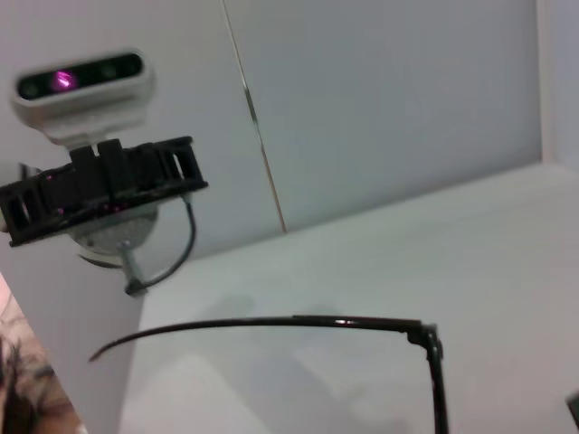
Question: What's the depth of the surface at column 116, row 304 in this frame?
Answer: around 81.2 centimetres

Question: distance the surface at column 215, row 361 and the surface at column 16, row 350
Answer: around 143.2 centimetres

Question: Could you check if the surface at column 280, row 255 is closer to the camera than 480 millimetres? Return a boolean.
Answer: false

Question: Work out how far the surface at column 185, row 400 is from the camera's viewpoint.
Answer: around 54.4 centimetres

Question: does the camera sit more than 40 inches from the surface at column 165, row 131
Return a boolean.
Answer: false

